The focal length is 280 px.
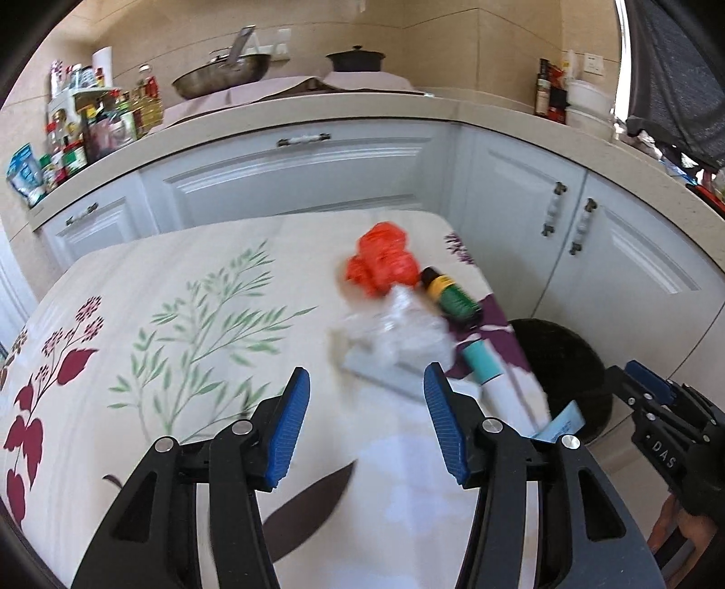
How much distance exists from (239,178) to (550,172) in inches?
25.68

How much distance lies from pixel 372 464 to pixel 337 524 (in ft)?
0.138

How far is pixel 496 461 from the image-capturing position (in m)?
0.058

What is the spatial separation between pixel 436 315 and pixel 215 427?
0.623ft

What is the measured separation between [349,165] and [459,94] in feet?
1.582

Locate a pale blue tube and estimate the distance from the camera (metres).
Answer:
[562, 423], 0.138 metres

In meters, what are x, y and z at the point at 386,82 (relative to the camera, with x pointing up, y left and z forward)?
(0.609, -0.054, 0.586)

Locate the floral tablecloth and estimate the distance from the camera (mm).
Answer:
(135,317), 224 mm

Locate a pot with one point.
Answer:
[356,56]

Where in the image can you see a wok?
[222, 75]

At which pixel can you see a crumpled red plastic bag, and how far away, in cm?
[383, 258], 22.3 cm

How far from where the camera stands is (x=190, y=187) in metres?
0.493

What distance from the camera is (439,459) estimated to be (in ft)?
0.463

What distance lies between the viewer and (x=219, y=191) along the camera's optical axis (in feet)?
1.724

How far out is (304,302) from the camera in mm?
240

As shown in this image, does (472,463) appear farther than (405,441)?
No

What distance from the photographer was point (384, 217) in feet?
1.203

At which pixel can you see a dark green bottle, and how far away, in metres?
(448, 290), 0.221 metres

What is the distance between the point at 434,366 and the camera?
10.9 centimetres

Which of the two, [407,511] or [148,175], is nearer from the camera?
[407,511]

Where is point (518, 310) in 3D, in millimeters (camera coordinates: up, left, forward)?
(-16, -378, 621)

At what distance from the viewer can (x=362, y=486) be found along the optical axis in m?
0.130
